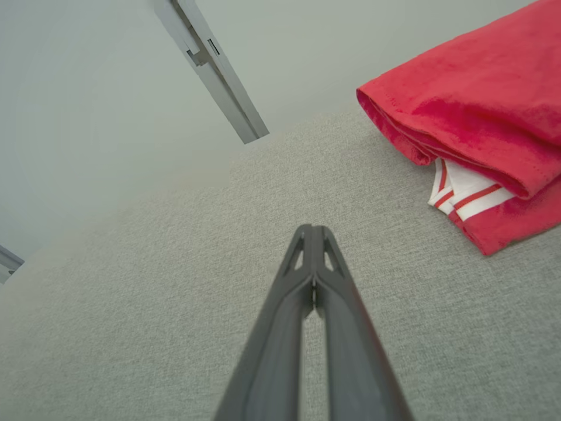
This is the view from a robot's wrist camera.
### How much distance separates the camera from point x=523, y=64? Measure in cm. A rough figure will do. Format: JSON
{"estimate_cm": 16}

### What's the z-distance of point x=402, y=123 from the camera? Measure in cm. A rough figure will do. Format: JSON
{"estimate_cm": 19}

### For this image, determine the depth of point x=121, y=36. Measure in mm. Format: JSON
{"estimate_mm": 582}

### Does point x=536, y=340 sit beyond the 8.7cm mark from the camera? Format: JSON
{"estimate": true}

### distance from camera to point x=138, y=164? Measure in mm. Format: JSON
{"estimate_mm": 811}

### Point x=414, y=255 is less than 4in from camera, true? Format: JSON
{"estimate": false}

